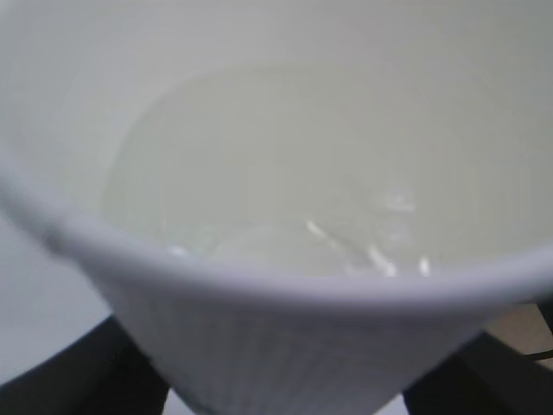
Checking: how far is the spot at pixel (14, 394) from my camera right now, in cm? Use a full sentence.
The estimated depth of the spot at pixel (14, 394) from the camera is 7 centimeters.

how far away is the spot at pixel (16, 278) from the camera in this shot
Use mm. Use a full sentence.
The range from the camera to the spot at pixel (16, 278) is 315 millimeters.

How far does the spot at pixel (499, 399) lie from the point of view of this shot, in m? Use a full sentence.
The spot at pixel (499, 399) appears at a camera distance of 0.06 meters.

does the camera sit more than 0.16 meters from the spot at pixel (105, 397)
No

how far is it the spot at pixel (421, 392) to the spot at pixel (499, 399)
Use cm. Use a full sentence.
Between the spot at pixel (421, 392) and the spot at pixel (499, 399), the distance is 3 centimeters.

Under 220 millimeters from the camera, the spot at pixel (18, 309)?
No

